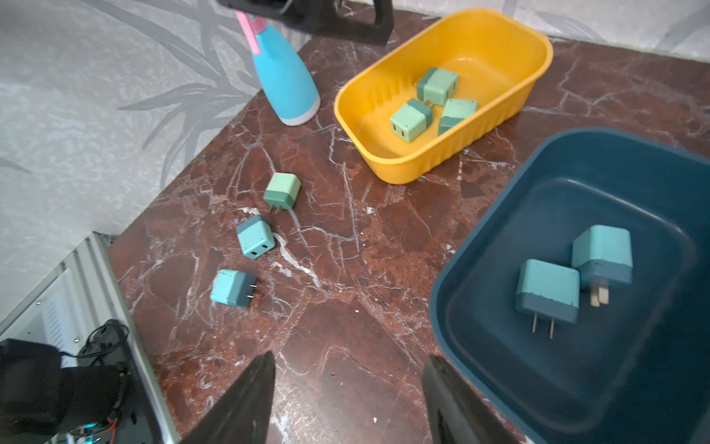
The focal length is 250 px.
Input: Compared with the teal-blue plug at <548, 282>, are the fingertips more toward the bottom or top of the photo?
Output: Bottom
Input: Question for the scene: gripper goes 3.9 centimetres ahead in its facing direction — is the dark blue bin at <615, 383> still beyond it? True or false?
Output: True
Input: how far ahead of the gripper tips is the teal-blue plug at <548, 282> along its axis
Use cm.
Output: 11.8 centimetres
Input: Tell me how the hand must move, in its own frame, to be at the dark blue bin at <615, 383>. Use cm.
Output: Right 22.0 centimetres, then down 11.3 centimetres, then forward 6.8 centimetres
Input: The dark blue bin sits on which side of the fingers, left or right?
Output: Right
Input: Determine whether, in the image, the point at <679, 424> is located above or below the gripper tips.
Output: Below
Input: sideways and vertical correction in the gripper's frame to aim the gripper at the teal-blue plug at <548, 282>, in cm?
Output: Right 18.0 centimetres, then down 5.7 centimetres
